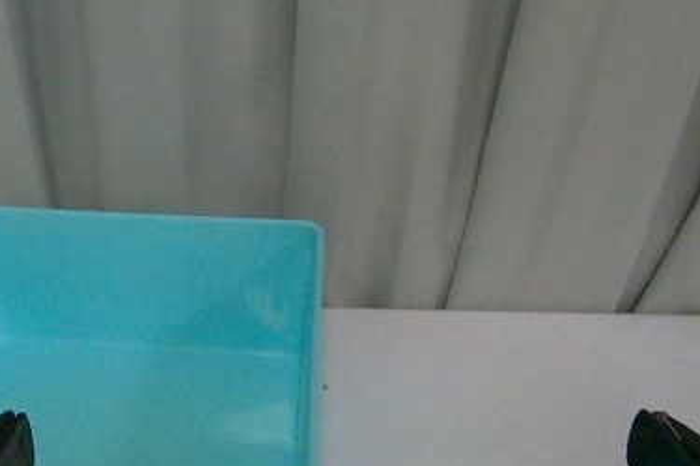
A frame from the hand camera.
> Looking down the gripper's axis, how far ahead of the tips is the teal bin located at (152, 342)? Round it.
Roughly 0.35m ahead of the tips.
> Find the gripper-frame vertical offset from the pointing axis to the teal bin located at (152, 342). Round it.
Move 0.24m down.
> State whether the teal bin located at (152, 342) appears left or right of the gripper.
I'm going with left.
